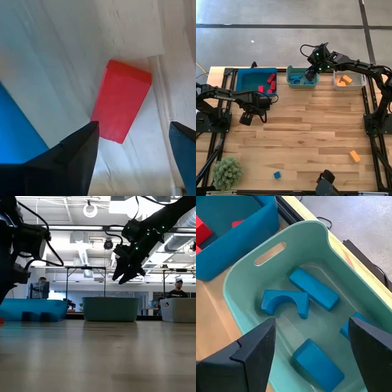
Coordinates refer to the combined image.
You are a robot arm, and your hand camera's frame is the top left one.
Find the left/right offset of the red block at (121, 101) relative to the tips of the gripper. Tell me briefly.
Estimate: 1.0 cm left.
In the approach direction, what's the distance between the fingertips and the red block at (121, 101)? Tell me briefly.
Roughly 1.5 cm ahead of the tips.
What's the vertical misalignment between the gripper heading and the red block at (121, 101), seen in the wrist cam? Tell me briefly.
Approximately 1.4 cm up.
